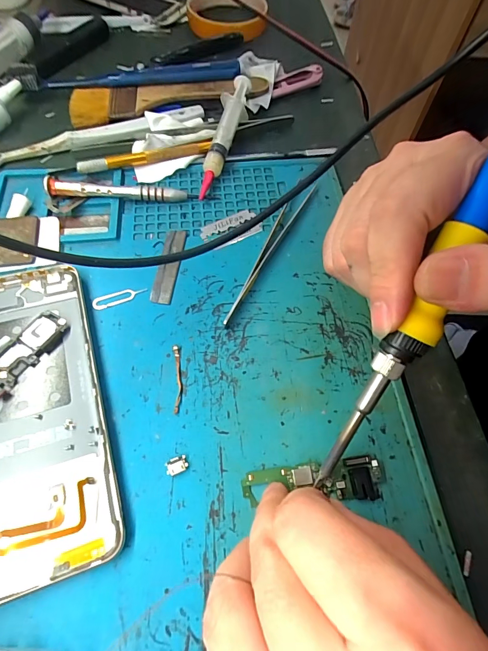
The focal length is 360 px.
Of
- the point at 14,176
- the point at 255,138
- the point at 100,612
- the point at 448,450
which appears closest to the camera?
the point at 100,612

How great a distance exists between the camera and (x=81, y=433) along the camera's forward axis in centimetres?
18.0

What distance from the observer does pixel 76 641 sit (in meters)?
0.145

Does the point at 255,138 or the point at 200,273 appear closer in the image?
the point at 200,273

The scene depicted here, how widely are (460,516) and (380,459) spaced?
0.140 ft

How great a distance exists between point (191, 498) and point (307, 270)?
147 millimetres

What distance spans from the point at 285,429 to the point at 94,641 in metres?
0.118

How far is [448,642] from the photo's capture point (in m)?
0.075

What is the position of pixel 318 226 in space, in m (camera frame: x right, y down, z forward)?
(0.051, -0.068, 0.246)

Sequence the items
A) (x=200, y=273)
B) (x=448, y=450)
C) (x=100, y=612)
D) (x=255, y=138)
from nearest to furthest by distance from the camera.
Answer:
1. (x=100, y=612)
2. (x=448, y=450)
3. (x=200, y=273)
4. (x=255, y=138)

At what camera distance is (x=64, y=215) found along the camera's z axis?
0.803 feet

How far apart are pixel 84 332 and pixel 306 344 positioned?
0.417 feet

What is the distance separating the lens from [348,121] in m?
0.296

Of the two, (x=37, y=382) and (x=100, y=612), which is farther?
(x=37, y=382)

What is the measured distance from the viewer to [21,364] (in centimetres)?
19.1

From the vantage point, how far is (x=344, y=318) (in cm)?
21.5

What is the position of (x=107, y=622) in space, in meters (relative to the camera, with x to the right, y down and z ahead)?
(-0.056, 0.123, 0.148)

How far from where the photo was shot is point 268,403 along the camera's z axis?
0.192m

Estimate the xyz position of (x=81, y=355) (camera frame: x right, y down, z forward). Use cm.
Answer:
(-9.0, 1.6, 19.9)

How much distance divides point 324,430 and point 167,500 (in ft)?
0.276

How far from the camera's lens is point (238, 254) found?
0.233m

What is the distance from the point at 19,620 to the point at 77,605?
23 millimetres

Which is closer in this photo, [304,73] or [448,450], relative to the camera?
[448,450]
